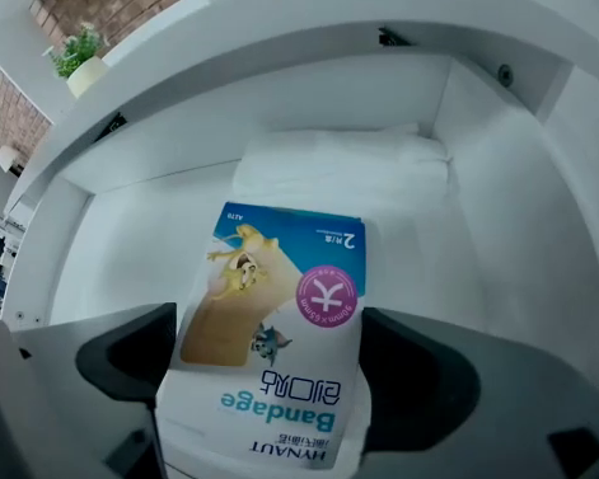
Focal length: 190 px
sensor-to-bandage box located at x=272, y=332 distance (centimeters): 9.2
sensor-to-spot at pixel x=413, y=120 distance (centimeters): 12.7
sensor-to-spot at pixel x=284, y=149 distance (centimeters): 14.8
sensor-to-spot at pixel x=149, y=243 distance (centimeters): 16.2
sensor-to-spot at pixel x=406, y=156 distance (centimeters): 13.3
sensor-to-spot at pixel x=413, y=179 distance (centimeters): 13.1
